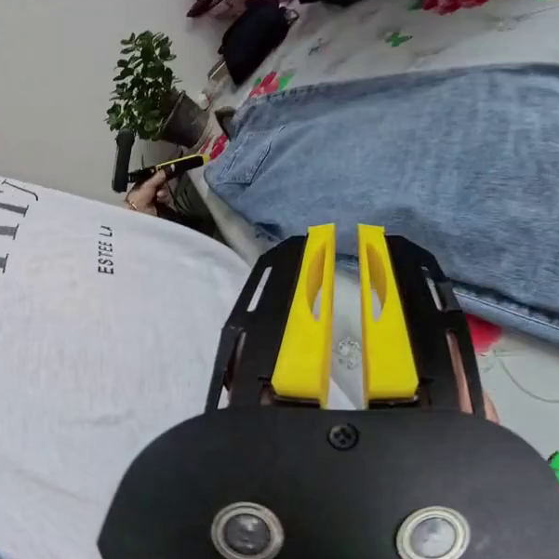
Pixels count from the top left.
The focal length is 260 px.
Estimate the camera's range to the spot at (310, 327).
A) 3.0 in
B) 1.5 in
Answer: A
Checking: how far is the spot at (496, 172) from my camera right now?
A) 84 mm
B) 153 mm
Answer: B
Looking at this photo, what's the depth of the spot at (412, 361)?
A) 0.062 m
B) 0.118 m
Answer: A
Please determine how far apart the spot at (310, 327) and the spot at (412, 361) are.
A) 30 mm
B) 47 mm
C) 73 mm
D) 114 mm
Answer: A
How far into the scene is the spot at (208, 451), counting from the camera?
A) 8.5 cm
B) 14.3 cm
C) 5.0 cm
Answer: C
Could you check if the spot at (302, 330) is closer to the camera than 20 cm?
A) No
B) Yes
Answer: B
